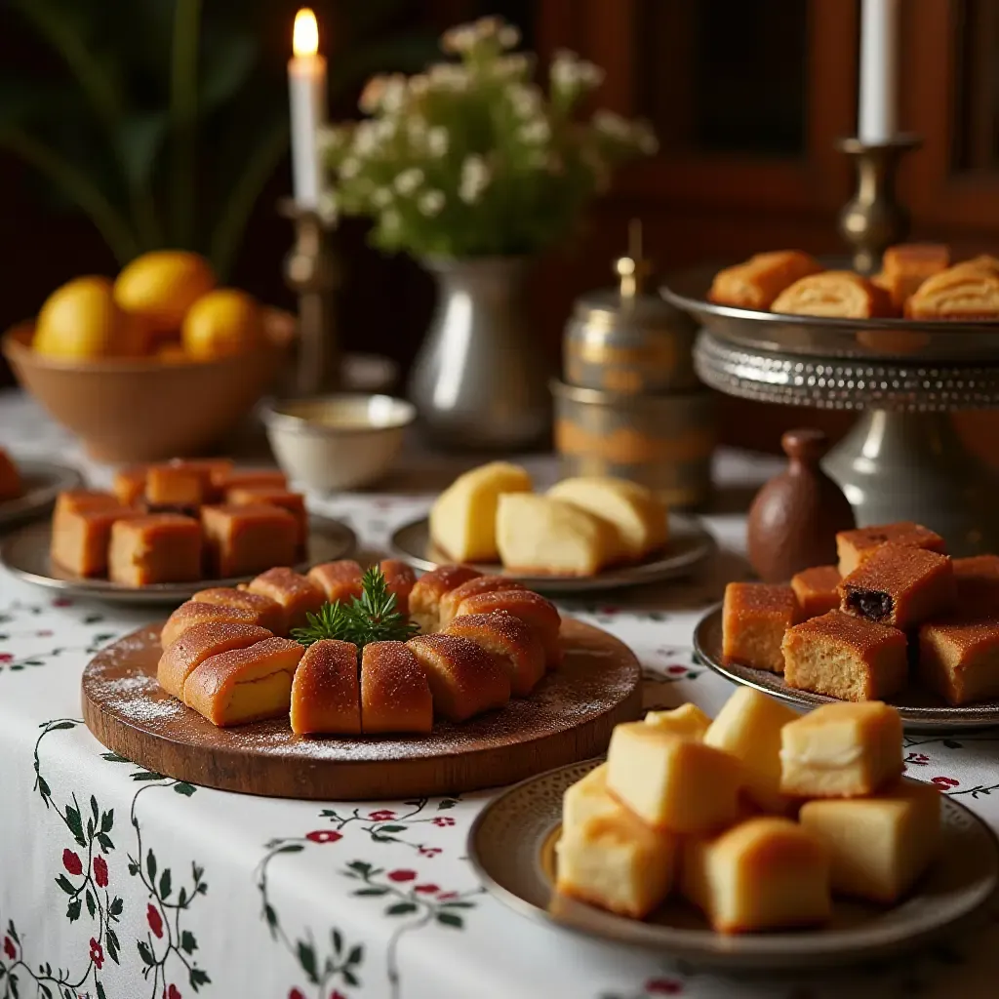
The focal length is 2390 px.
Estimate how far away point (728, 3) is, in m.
2.281
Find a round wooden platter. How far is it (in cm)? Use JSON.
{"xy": [366, 758], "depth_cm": 135.1}
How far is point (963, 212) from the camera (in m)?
2.052
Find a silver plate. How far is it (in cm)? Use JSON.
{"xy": [649, 571], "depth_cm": 163.4}
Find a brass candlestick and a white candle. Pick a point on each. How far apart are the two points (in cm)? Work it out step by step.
Brass candlestick: pixel (313, 301), depth ≈ 206.6 cm
White candle: pixel (305, 108), depth ≈ 196.9 cm
Difference across the image ≈ 15.2 cm
Depth difference = 206.6 - 196.9 = 9.7 cm
Straight-line distance = √(difference across the image² + depth difference²) = √(15.2² + 9.7²) = 18.0 cm
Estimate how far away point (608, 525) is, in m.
1.639
